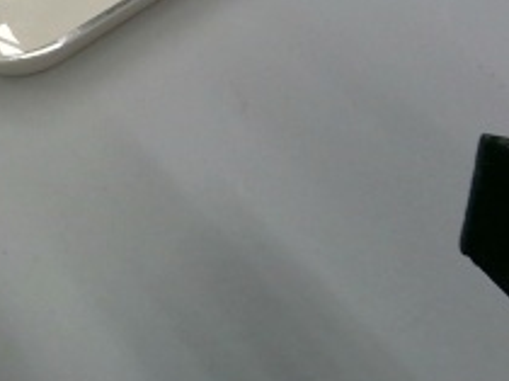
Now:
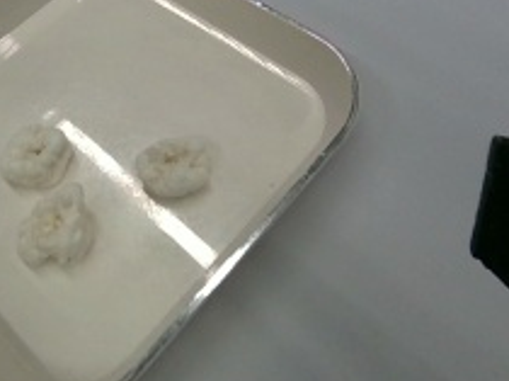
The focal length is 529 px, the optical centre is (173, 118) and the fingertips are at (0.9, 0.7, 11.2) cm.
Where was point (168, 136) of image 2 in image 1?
out of view
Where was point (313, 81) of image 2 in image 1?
out of view
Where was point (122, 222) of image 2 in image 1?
out of view
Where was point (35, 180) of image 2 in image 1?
out of view
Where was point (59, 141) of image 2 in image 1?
out of view
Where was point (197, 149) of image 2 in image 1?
out of view
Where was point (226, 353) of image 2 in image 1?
[142, 63]
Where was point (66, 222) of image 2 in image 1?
out of view
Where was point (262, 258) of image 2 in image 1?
[187, 2]
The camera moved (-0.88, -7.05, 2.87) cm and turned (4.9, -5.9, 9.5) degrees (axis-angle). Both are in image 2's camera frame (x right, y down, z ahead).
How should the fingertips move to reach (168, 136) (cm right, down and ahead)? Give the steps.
In image 1: out of view, so can't triangulate
Depth by eye ~ 19.0 cm
Right of the camera = (x - centre x) * depth / focal length = (168 - 173) * 19.0 / 529 = -0.2 cm
Down from the camera = (y - centre y) * depth / focal length = (136 - 118) * 19.0 / 529 = 0.6 cm
From the fingertips = (right, down, depth) - fingertips = (-0.2, 0.6, 19.0) - (0.9, 0.7, 11.2) = (-1.1, -0.1, 7.8) cm
Between the fingers? no
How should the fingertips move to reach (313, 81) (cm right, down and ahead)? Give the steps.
In image 1: out of view, so can't triangulate
Depth by eye ~ 19.0 cm
Right of the camera = (x - centre x) * depth / focal length = (313 - 173) * 19.0 / 529 = 5.0 cm
Down from the camera = (y - centre y) * depth / focal length = (81 - 118) * 19.0 / 529 = -1.3 cm
From the fingertips = (right, down, depth) - fingertips = (5.0, -1.3, 19.0) - (0.9, 0.7, 11.2) = (4.1, -2.0, 7.8) cm
Between the fingers? no
